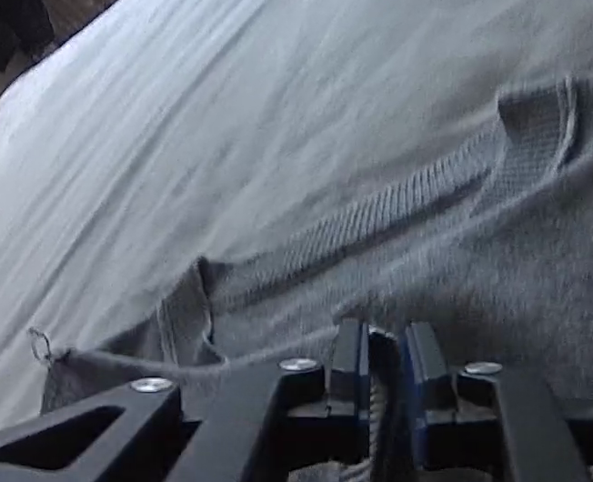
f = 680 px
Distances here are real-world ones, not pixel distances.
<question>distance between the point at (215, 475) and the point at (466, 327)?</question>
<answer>94 mm</answer>
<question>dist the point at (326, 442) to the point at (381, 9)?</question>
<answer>296 mm</answer>
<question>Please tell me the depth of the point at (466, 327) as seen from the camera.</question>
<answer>152 mm</answer>
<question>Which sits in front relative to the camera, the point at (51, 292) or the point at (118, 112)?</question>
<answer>The point at (51, 292)</answer>
